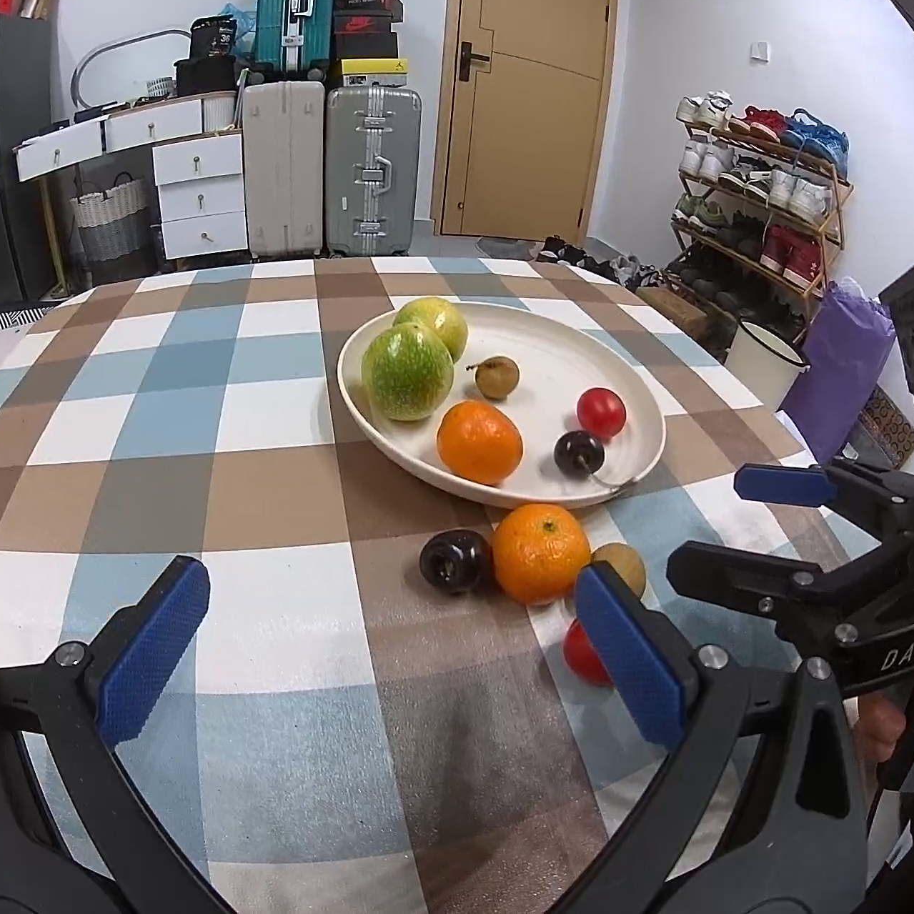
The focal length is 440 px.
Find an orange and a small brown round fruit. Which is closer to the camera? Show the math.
Orange: at (477, 441), depth ≈ 18.9 cm
Small brown round fruit: at (497, 376), depth ≈ 25.6 cm
Compare the depths: 18.9 < 25.6
Answer: orange
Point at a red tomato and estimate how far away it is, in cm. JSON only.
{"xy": [600, 409], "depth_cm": 23.0}
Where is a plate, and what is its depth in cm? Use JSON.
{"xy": [560, 360], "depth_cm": 30.7}
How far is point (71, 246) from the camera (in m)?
1.433
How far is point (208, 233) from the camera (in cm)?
144.6
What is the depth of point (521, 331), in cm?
31.9
